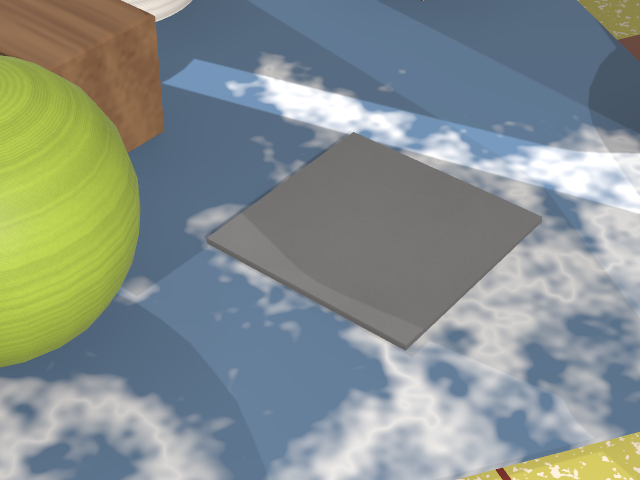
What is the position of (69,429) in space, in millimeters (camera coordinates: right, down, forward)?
(-60, 46, 297)

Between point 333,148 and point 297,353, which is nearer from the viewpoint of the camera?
point 297,353

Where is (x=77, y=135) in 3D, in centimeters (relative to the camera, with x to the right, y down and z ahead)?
(-5.6, -2.4, 28.4)

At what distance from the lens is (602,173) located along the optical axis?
0.382 metres

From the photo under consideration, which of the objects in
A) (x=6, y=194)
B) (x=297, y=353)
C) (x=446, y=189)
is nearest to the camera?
(x=6, y=194)

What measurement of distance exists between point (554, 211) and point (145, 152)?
0.419 ft

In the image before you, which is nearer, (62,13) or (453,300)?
(453,300)

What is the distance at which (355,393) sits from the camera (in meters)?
0.308

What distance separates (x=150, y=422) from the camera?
0.299 meters

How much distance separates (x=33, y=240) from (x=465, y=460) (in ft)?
0.369

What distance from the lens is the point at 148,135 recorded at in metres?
0.389

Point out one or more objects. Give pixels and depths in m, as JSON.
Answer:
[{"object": "tile", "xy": [376, 237], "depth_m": 0.352}]

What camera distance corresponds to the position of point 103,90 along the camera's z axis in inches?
14.35

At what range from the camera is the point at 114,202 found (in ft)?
0.946

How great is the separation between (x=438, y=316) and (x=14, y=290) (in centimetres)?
11.4

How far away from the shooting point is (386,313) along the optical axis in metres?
0.328

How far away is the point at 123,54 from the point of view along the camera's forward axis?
1.196ft

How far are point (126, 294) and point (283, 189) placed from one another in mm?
62
